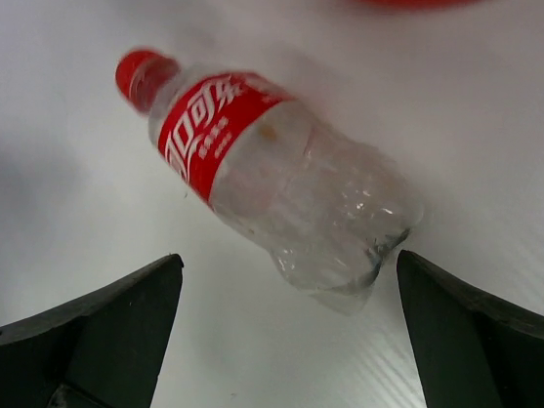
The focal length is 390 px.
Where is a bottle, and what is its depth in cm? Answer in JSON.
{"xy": [313, 194], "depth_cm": 14.0}
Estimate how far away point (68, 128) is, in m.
0.274
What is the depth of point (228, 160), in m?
0.137
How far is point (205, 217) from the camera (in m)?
0.219
